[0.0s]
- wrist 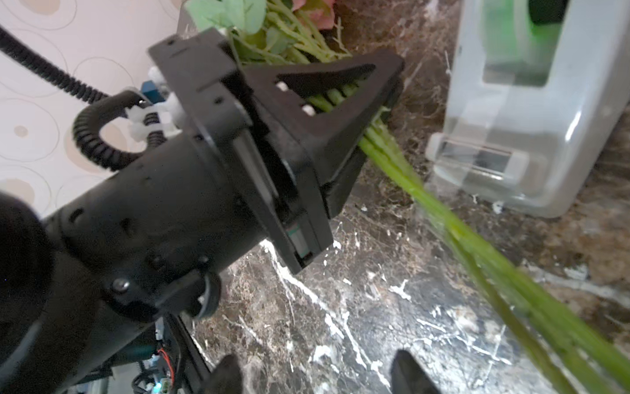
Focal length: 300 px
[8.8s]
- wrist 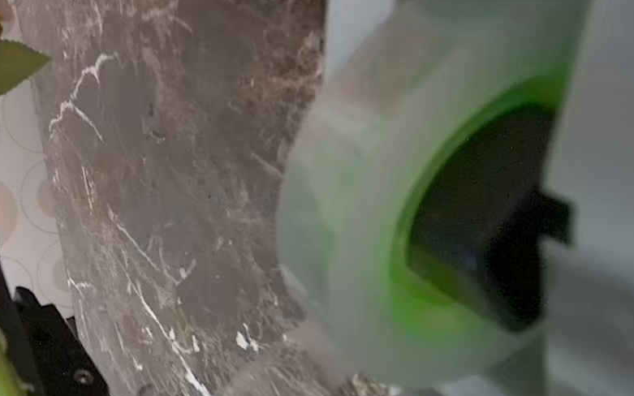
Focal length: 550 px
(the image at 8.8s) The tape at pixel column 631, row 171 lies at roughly 0.059 metres from the camera.
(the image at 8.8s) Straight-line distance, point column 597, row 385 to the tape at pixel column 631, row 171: 0.030 metres.
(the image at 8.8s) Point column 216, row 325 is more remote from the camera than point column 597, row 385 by 0.192 metres.
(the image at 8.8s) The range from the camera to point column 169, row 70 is 0.255 metres.
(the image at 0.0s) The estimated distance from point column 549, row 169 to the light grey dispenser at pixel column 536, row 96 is 0.025 metres.
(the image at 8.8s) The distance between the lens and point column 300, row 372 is 0.211 metres.
